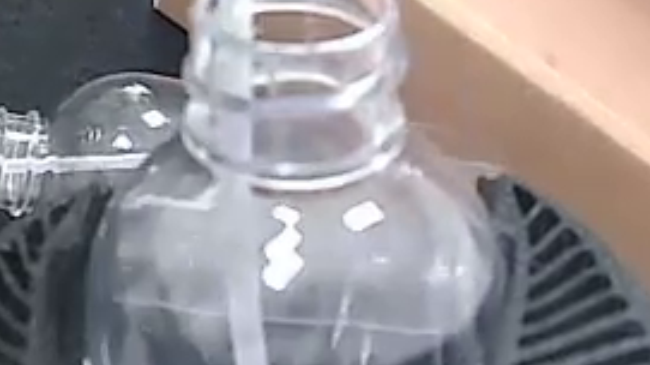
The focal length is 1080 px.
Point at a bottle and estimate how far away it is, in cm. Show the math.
Location: (301, 272)
Opposite edges: (89, 292), (502, 292)
Span in pixels = 502 - 89 = 413 px
Real span ≈ 4.3 cm
Depth = focal length * real span / span in pixels = 1080 * 4.3 / 413 = 11.2 cm
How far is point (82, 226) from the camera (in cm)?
12.2
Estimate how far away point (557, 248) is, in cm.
11.3
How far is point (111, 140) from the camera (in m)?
0.20
